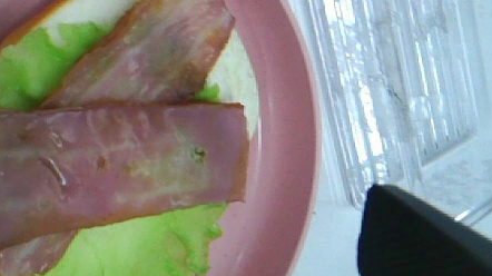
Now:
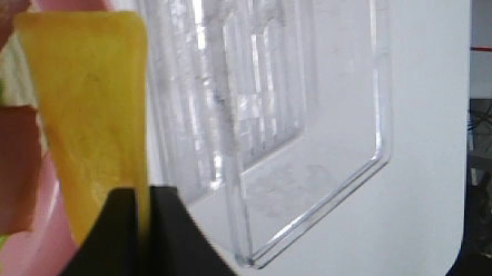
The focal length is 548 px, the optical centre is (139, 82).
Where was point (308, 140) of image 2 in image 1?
[481, 142]
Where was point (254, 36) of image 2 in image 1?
[418, 42]
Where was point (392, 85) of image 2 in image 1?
out of view
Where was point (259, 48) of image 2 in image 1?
[424, 53]
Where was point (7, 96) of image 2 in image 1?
[222, 95]
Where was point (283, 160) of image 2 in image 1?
[456, 160]
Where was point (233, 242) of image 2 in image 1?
hidden
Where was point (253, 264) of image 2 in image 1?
hidden
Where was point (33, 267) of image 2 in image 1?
[241, 238]
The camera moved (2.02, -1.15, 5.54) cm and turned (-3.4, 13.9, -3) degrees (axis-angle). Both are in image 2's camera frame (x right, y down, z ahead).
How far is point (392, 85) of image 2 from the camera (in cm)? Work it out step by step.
Match in image 1: out of view, so can't triangulate
Depth ≈ 41.8 cm
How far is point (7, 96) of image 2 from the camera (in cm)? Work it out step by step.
Match in image 1: (222, 95)
Lens distortion: small
With the camera's turn undone = (222, 95) rotated by (3.4, -13.9, 3) degrees = (88, 63)
Disparity in x = 88 - 7 = 81 px
Pixels from centre = 88 - 139 = -51 px
Depth = (focal length · move right - pixels from centre · move ahead) / disparity = (548 · 2.02 - (-51) · 5.54) / 81 = (1106.96 - (-282.54)) / 81 = 1389.5 / 81 = 17.2 cm
